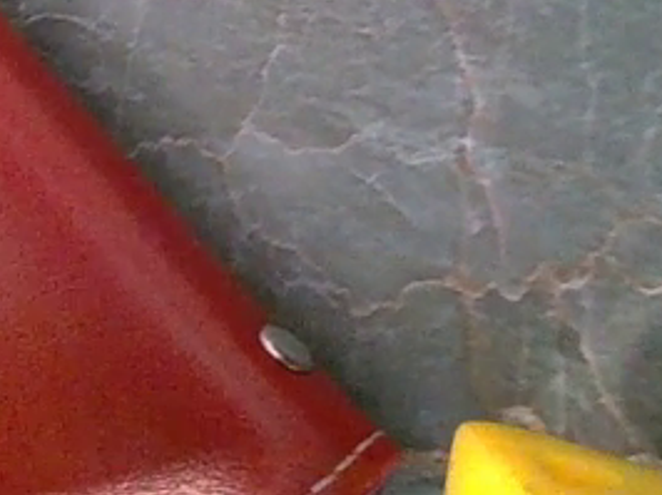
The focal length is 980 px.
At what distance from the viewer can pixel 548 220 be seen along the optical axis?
0.339 ft

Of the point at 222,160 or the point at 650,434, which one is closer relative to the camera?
the point at 650,434

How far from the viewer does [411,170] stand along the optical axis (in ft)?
0.36

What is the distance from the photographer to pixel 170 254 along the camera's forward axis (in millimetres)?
111

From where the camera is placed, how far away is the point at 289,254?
119 mm

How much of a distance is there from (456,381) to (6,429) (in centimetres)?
5.8

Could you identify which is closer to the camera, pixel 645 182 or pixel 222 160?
pixel 645 182

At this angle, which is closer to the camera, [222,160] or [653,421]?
[653,421]

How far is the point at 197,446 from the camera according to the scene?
10.8 cm

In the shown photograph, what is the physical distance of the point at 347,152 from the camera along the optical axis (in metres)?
0.11

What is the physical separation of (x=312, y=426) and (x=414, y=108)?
0.118ft

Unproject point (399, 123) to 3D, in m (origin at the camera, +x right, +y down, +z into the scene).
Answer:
(0.007, -0.014, 0.111)

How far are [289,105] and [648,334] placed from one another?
46 mm

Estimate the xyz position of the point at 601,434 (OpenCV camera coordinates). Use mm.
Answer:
(26, 18, 103)

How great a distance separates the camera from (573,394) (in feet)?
0.34

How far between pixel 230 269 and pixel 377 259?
0.02 meters

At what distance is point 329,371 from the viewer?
0.385 ft

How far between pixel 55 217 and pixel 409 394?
45 mm

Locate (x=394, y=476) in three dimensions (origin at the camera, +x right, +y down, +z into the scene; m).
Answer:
(0.006, 0.025, 0.114)

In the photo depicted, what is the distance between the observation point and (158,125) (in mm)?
128

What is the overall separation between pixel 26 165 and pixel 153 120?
0.02 metres
